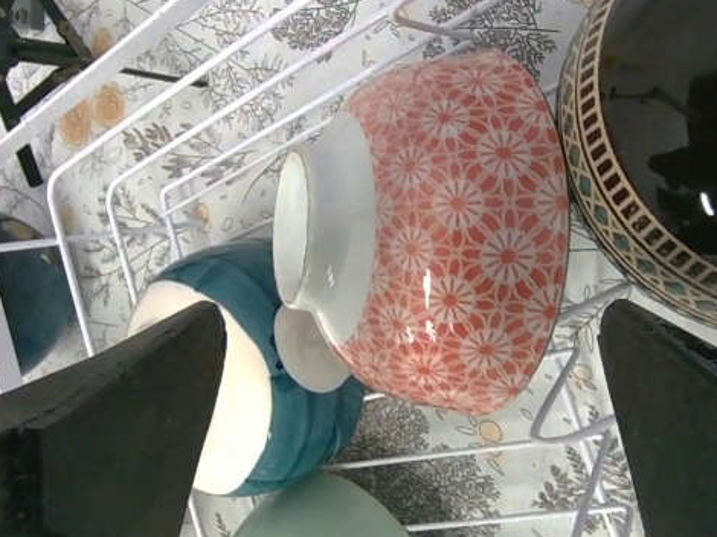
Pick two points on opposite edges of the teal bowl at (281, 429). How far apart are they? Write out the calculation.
Physical span: about 10.4 cm
Edges: (196, 254), (298, 479)
Apparent span = sqrt((298 - 196)^2 + (479 - 254)^2) = 247 px
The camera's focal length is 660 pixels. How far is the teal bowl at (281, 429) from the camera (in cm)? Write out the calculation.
Depth = focal length * physical span / apparent span = 660 * 10.4 / 247 = 27.8 cm
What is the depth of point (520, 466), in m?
0.283
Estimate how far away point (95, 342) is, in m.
0.445
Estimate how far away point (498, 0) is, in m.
0.267
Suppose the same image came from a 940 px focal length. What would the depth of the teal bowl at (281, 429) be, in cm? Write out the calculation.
Depth = focal length * physical span / apparent span = 940 * 10.4 / 247 = 39.6 cm
